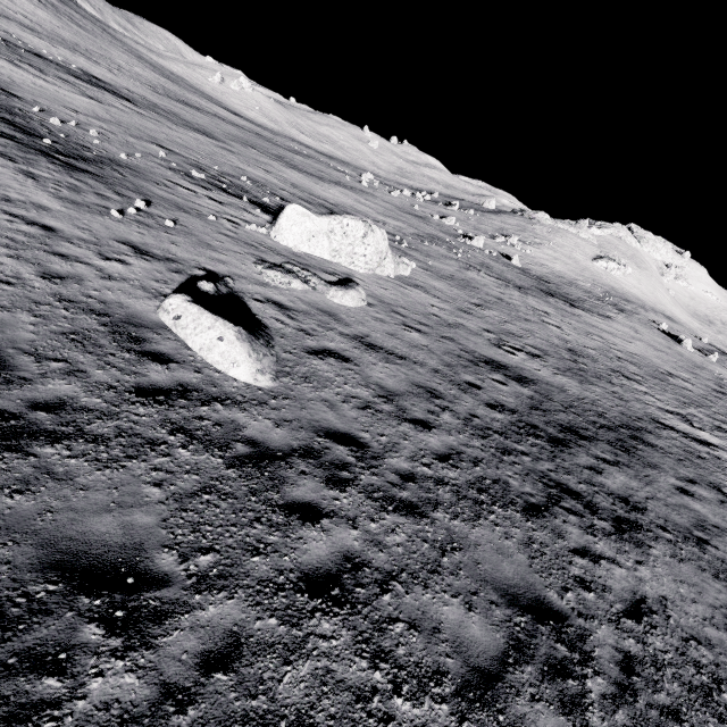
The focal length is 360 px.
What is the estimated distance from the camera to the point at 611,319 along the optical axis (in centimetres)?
4175

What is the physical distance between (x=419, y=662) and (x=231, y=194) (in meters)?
21.2

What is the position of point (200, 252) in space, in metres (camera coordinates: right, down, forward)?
(-5.22, -3.55, 11.65)

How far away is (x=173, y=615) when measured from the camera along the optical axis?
3.68 meters

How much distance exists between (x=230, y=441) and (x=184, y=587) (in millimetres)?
2324

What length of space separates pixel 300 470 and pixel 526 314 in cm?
2413

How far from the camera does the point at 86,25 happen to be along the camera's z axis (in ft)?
182

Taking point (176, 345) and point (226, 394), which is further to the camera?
point (176, 345)

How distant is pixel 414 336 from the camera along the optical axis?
13.6 metres

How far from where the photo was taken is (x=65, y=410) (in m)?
5.19

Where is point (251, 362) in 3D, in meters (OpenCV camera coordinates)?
(-2.32, -0.01, 7.54)

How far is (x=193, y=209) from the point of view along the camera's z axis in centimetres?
1481

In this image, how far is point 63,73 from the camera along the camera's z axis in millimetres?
27094

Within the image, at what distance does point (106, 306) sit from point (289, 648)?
7.29 metres

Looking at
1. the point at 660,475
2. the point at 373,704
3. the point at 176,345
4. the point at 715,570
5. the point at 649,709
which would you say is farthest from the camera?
the point at 660,475

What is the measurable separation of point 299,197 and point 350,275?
14606 mm

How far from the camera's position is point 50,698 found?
114 inches

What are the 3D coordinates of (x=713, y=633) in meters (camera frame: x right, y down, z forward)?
(6.55, 5.04, 6.80)

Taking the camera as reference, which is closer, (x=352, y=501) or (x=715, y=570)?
(x=352, y=501)

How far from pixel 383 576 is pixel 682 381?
32.6 meters

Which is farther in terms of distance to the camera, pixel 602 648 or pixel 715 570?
pixel 715 570

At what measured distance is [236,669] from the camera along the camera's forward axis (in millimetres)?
3516

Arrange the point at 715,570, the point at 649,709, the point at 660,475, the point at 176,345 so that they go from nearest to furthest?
the point at 649,709 → the point at 176,345 → the point at 715,570 → the point at 660,475
